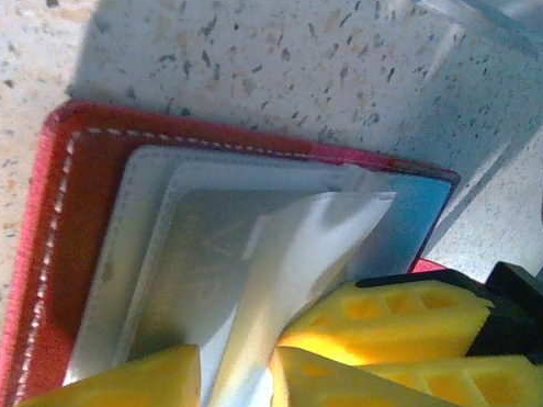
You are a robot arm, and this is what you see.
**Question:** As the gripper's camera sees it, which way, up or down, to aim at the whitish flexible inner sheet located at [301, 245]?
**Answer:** Up

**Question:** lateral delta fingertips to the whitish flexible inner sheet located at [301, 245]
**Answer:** Right 1.6 centimeters

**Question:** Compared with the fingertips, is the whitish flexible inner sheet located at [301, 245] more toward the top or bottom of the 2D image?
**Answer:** Top

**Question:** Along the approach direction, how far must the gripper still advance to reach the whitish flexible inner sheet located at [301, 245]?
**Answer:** 2.5 centimeters

